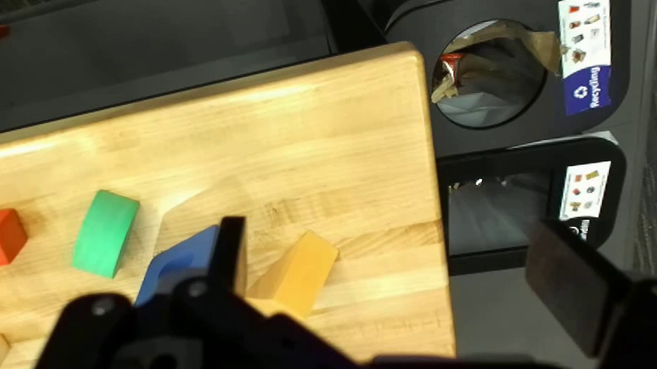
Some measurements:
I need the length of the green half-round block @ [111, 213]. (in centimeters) I'd say 7 cm.
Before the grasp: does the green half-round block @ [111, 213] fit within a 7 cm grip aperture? Yes.
